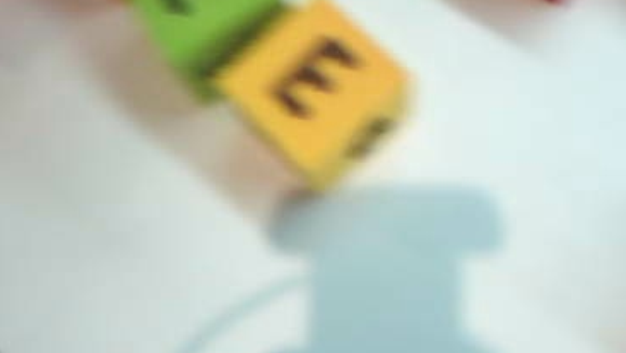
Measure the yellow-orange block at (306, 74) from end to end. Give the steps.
Physical span ≈ 5.8 cm
Opposite edges: (265, 31), (373, 144)
Span in pixels = √((373 - 265)² + (144 - 31)²) = 156 px
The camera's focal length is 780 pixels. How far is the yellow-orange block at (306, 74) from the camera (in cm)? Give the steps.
Depth = focal length × physical span / span in pixels = 780 × 5.8 / 156 = 29.0 cm
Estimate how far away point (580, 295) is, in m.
0.29
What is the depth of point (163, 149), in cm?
32.9
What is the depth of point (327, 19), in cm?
27.9
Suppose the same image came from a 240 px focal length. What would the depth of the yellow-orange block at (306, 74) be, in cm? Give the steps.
Depth = focal length × physical span / span in pixels = 240 × 5.8 / 156 = 8.9 cm
